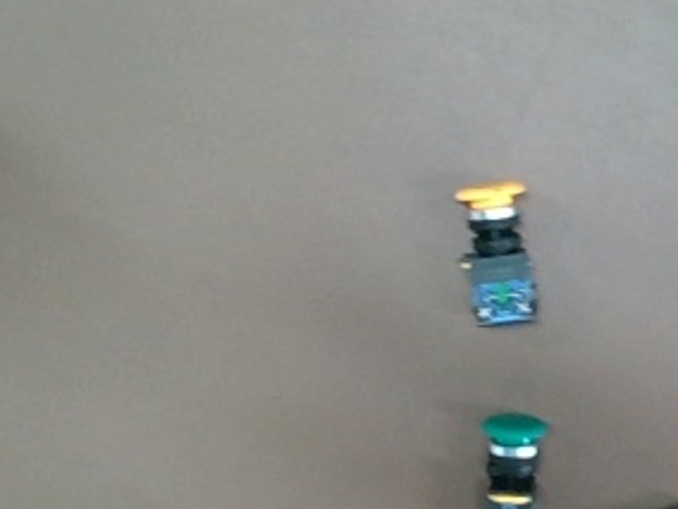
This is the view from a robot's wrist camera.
Depth to the spot at pixel (366, 99), please. In cm, please.

55.8 centimetres

how far between the spot at pixel (335, 53) and the spot at pixel (15, 87)
In cm, please.

20.2 centimetres

Please estimate how far the spot at pixel (469, 156) lies from the spot at pixel (366, 99). In cm, please.

7.0 centimetres

Find how much deeper the spot at pixel (15, 87) is than the spot at pixel (640, 247) in this image. In cm, please.

8.8 centimetres

Estimate the distance from the camera to the spot at pixel (469, 156). In cm, please.

54.6 centimetres

